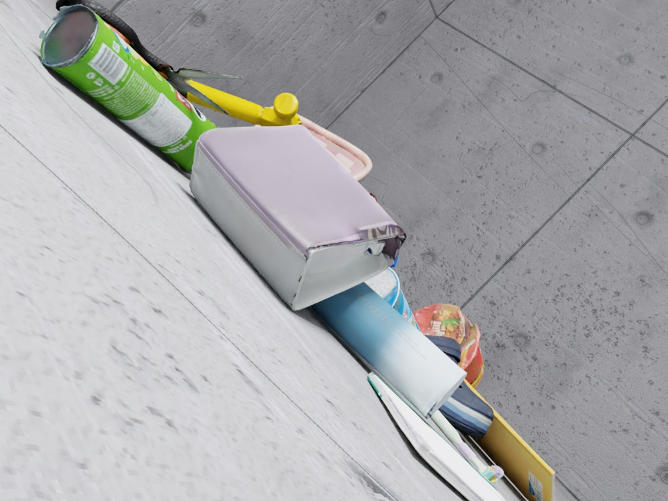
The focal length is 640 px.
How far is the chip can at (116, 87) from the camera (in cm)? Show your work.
Edges: (50, 24), (200, 135)
Actual span across the view: about 20.4 cm
Apparent span = sqrt((200 - 50)^2 + (135 - 24)^2) = 187 px
Distance from the camera = focal length * actual span / apparent span = 640 * 20.4 / 187 = 69.8 cm
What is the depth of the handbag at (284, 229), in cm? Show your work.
Edges: (217, 128), (359, 284)
Actual span across the view: about 22.0 cm
Apparent span = sqrt((359 - 217)^2 + (284 - 128)^2) = 211 px
Distance from the camera = focal length * actual span / apparent span = 640 * 22.0 / 211 = 66.7 cm
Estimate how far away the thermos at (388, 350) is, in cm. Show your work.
Edges: (334, 295), (448, 399)
Actual span across the view: about 16.7 cm
Apparent span = sqrt((448 - 334)^2 + (399 - 295)^2) = 154 px
Distance from the camera = focal length * actual span / apparent span = 640 * 16.7 / 154 = 69.4 cm
